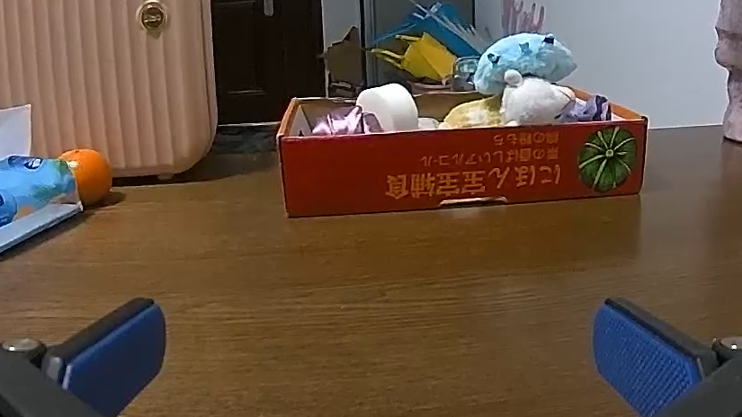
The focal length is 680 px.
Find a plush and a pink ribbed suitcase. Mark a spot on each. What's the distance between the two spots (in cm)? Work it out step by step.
Plush: at (537, 56), depth ≈ 56.1 cm
Pink ribbed suitcase: at (97, 39), depth ≈ 64.9 cm
Difference across the image ≈ 42.8 cm
Depth difference = 64.9 - 56.1 = 8.8 cm
Distance = √(difference across the image² + depth difference²) = √(42.8² + 8.8²) = 43.7 cm
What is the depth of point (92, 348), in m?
0.106
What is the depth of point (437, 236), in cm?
51.1
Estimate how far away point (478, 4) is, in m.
3.205
